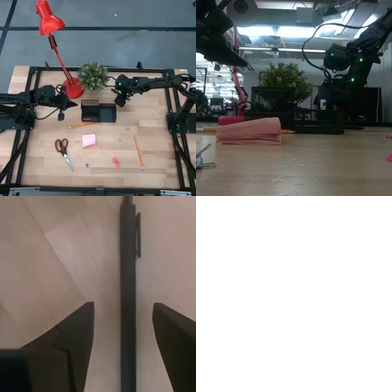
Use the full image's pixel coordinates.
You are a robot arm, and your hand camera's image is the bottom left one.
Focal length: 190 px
(1) teleop check: sideways distance from claw to the black pen near (127,266)? Measure in centimetres.
Solution: right: 0.4
(2) Tell me how much farther the gripper must advance to line up with the black pen near (127,266). Measure in centimetres. Number only.
Solution: 2.4
